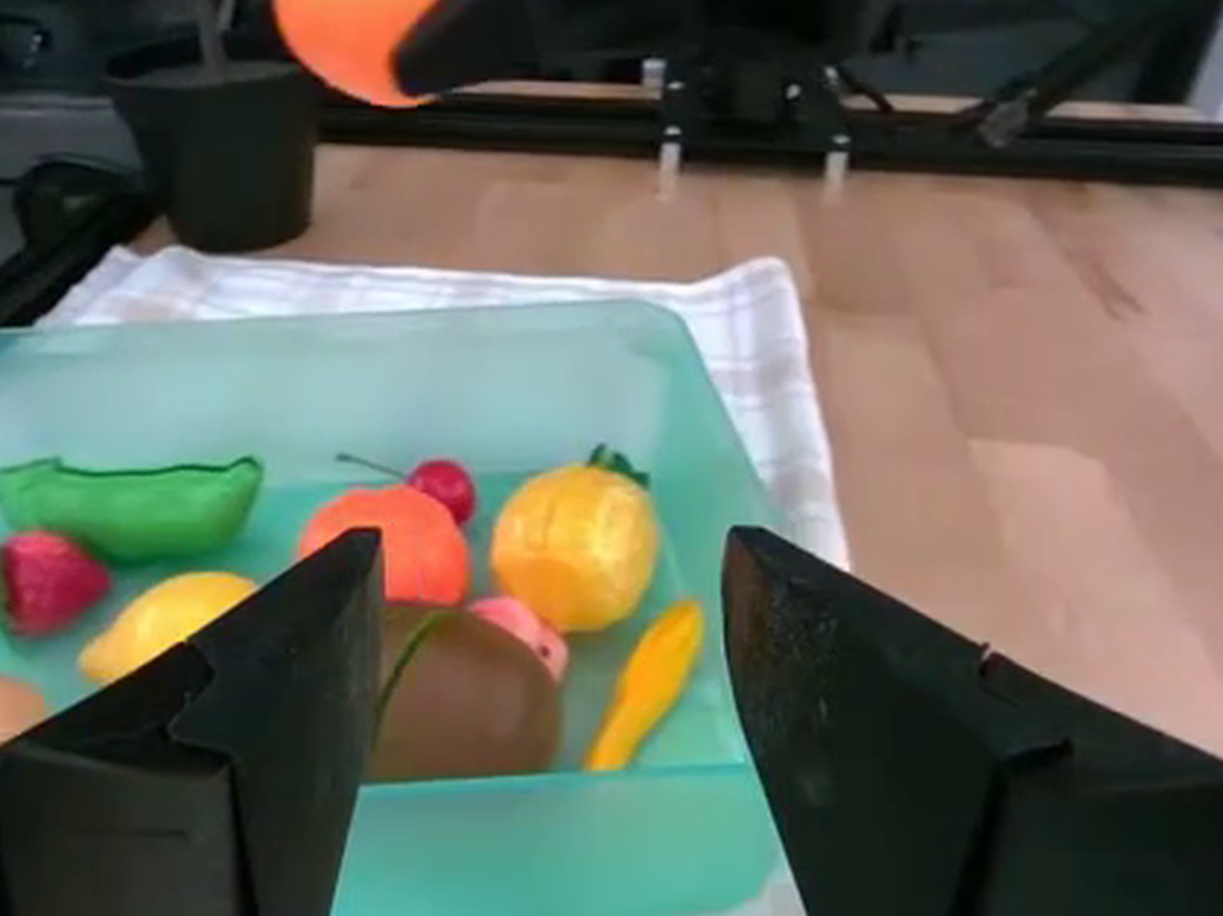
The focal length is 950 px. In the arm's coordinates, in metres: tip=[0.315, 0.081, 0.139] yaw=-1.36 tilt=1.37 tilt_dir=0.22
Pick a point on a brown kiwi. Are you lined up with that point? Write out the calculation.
Brown kiwi: at (465, 698)
Spot straight below the gripper: below the picture
Gap right in the picture ~ -0.014 m
Gap up in the picture ~ 0.068 m
Picture right, in the arm's axes = (cos(yaw), sin(yaw)) = (cos(-1.36), sin(-1.36)) = (0.209, -0.978)
Picture up, in the arm's axes = (-sin(yaw), cos(yaw)) = (0.978, 0.209)
Move = gap right * picture right + gap up * picture up = -0.014 * (0.209, -0.978) + 0.068 * (0.978, 0.209) = (0.064, 0.028) m
Target = tip + move = (0.315, 0.081) + (0.064, 0.028) = (0.379, 0.109) m
Distance to move = sqrt(0.064**2 + 0.028**2) = 0.070 m
Lined up (within 0.02 m)? 0.070 >= 0.02, so no
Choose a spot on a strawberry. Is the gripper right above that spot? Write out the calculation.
Strawberry: at (48, 581)
Spot straight below the gripper: below the picture
Gap right in the picture ~ -0.139 m
Gap up in the picture ~ 0.128 m
Picture right, in the arm's axes = (cos(yaw), sin(yaw)) = (cos(-1.36), sin(-1.36)) = (0.209, -0.978)
Picture up, in the arm's axes = (-sin(yaw), cos(yaw)) = (0.978, 0.209)
Move = gap right * picture right + gap up * picture up = -0.139 * (0.209, -0.978) + 0.128 * (0.978, 0.209) = (0.096, 0.163) m
Target = tip + move = (0.315, 0.081) + (0.096, 0.163) = (0.411, 0.244) m
Distance to move = sqrt(0.096**2 + 0.163**2) = 0.189 m
Lined up (within 0.02 m)? 0.189 >= 0.02, so no
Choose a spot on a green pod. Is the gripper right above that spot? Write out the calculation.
Green pod: at (129, 497)
Spot straight below the gripper: below the picture
Gap right in the picture ~ -0.123 m
Gap up in the picture ~ 0.160 m
Picture right, in the arm's axes = (cos(yaw), sin(yaw)) = (cos(-1.36), sin(-1.36)) = (0.209, -0.978)
Picture up, in the arm's axes = (-sin(yaw), cos(yaw)) = (0.978, 0.209)
Move = gap right * picture right + gap up * picture up = -0.123 * (0.209, -0.978) + 0.160 * (0.978, 0.209) = (0.131, 0.154) m
Target = tip + move = (0.315, 0.081) + (0.131, 0.154) = (0.446, 0.235) m
Distance to move = sqrt(0.131**2 + 0.154**2) = 0.202 m
Lined up (within 0.02 m)? 0.202 >= 0.02, so no
